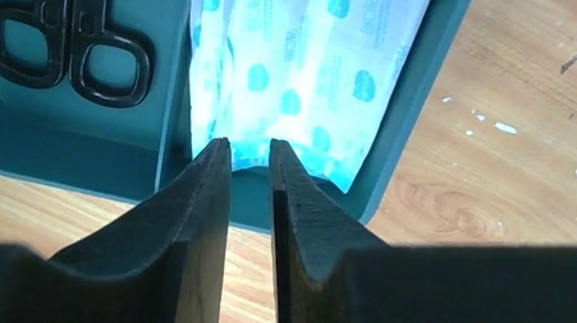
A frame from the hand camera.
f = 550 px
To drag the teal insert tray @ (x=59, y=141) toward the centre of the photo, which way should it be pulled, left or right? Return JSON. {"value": "right"}
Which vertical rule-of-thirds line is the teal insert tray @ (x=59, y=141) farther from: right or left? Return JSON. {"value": "right"}
